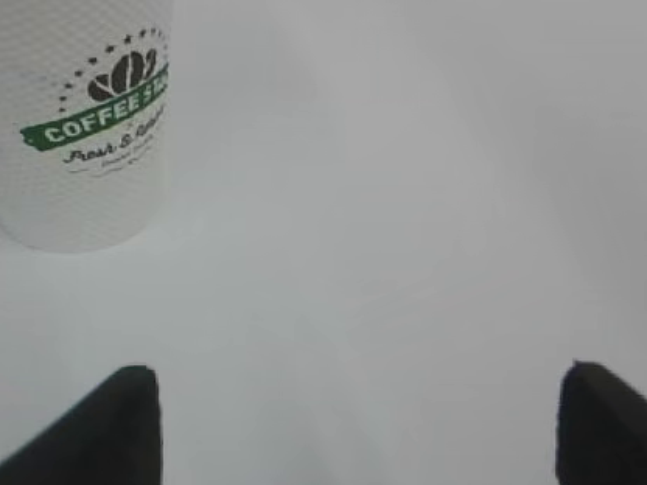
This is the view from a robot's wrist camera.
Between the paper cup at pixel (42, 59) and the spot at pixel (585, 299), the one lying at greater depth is the spot at pixel (585, 299).
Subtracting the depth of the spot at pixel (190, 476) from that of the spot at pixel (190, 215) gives 7.2 centimeters.
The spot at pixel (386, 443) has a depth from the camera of 23.0 centimeters.
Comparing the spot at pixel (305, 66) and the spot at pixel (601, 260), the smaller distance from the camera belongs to the spot at pixel (601, 260).
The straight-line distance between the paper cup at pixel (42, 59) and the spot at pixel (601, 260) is 20.8 centimeters.
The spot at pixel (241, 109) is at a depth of 33.8 centimeters.
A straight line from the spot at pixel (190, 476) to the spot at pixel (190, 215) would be 10.5 centimeters long.
